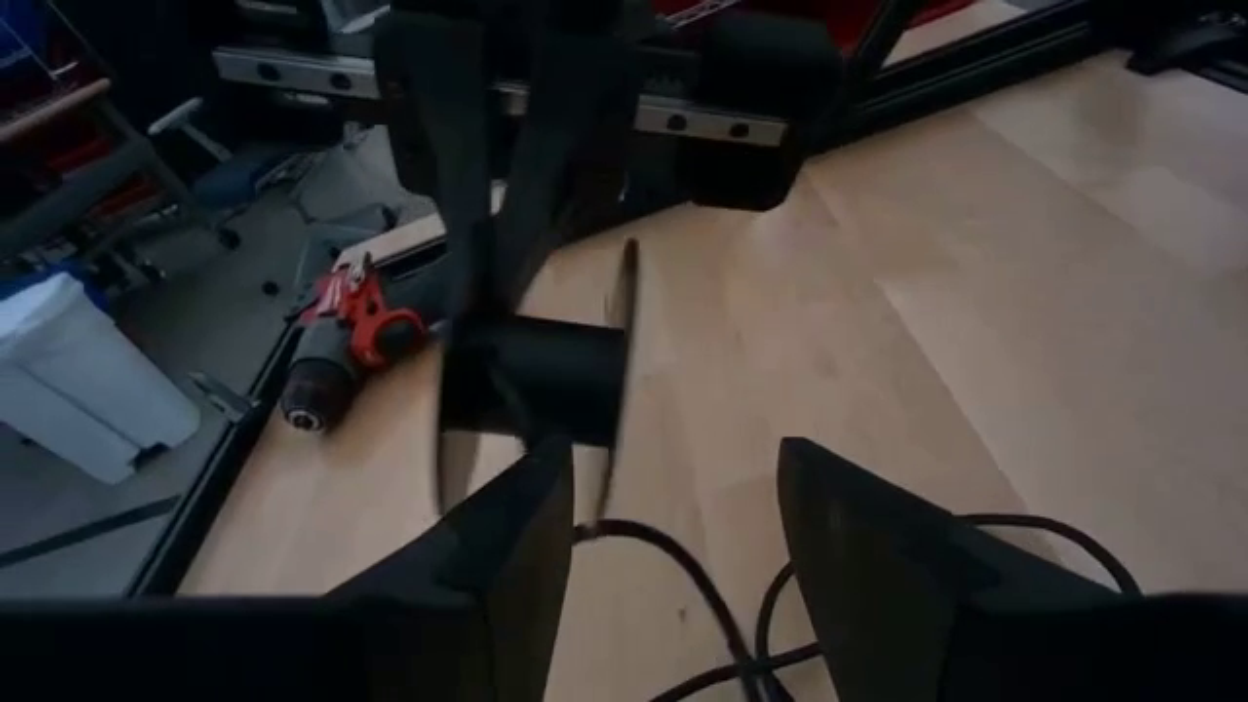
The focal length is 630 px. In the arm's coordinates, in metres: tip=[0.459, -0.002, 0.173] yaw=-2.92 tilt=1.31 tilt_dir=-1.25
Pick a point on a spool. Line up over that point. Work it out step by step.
Spool: pixel (537, 379)
Spot straight below the gripper: below the picture
Offset right in the picture ≈ -0.028 m
Offset up in the picture ≈ 0.026 m
Picture right, in the arm's axes = (cos(yaw), sin(yaw)) = (cos(-2.92), sin(-2.92)) = (-0.976, -0.220)
Picture up, in the arm's axes = (-sin(yaw), cos(yaw)) = (0.220, -0.976)
Move = offset right × picture right + offset up × picture up = -0.028 × (-0.976, -0.220) + 0.026 × (0.220, -0.976) = (0.033, -0.019) m
Target = tip + move = (0.459, -0.002) + (0.033, -0.019) = (0.492, -0.021) m
Distance to move = √(0.033² + (-0.019)²) = 0.038 m
Lined up to begin with (within 0.02 m)? 0.038 ≥ 0.02, so no
